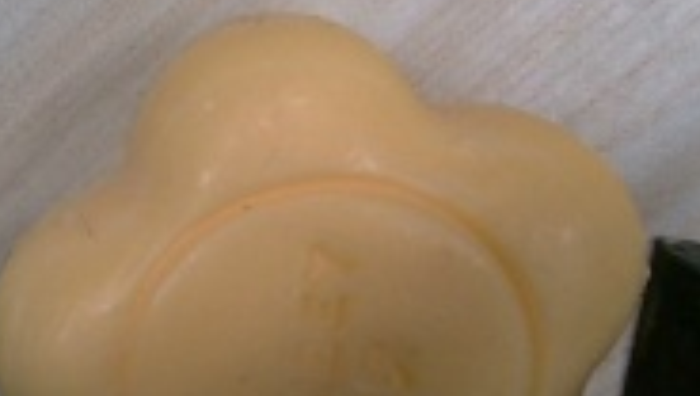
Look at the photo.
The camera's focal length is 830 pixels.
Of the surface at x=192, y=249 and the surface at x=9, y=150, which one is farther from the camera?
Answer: The surface at x=9, y=150.
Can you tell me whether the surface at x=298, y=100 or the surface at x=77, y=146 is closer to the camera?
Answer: The surface at x=298, y=100.
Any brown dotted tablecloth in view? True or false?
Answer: False.
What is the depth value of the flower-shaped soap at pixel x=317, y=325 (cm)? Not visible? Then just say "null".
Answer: 7.3 cm.
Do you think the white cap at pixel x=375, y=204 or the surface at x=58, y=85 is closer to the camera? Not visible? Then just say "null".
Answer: null
